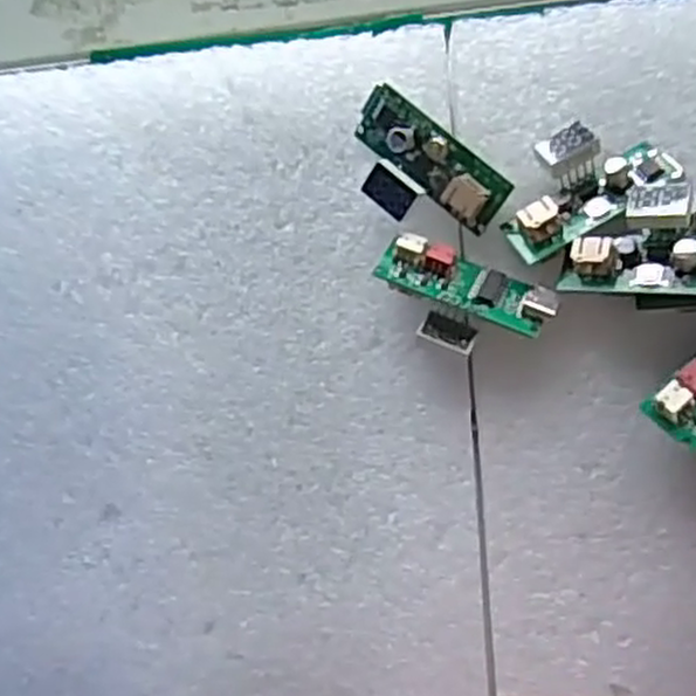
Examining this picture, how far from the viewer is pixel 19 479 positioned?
0.209 meters

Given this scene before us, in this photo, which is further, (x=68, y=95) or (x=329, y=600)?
(x=68, y=95)

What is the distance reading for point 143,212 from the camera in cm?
21.1

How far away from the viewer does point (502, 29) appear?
7.85 inches

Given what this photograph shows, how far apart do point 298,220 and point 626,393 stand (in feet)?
0.277

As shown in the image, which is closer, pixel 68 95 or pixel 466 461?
pixel 466 461

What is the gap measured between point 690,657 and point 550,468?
0.160 ft

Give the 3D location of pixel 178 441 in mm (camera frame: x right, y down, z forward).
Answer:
(-39, 22, 202)

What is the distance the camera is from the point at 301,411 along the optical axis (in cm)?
19.8

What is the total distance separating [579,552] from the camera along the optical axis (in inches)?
7.22

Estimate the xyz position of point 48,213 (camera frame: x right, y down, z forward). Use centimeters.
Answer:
(-7.3, -3.3, 21.5)

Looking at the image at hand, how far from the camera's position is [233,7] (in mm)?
250

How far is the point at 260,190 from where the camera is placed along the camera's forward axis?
0.675ft

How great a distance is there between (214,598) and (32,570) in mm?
45

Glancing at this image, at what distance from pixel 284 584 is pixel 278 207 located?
87 millimetres

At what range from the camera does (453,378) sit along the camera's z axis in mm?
192

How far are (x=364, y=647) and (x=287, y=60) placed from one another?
0.137 metres

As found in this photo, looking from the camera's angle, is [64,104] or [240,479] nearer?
[240,479]

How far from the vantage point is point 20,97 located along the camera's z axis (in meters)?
0.221

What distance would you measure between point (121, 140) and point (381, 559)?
0.388ft

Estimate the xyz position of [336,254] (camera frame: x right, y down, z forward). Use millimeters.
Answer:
(-3, -22, 201)
